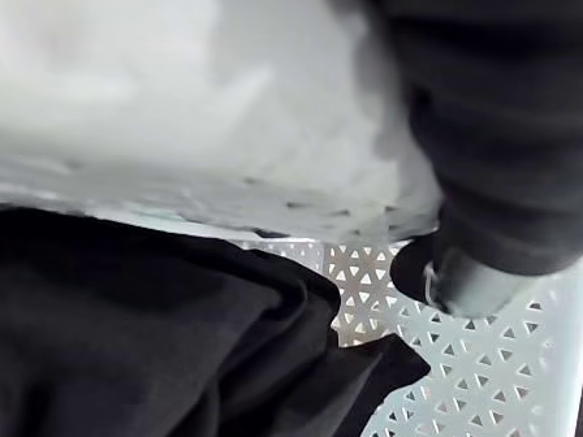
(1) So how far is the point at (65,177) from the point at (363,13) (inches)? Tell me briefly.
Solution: 2.0 inches
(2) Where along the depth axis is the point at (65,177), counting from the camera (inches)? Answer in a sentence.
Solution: Its depth is about 2.5 inches.
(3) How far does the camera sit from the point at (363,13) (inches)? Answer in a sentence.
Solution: I'd estimate 2.2 inches.
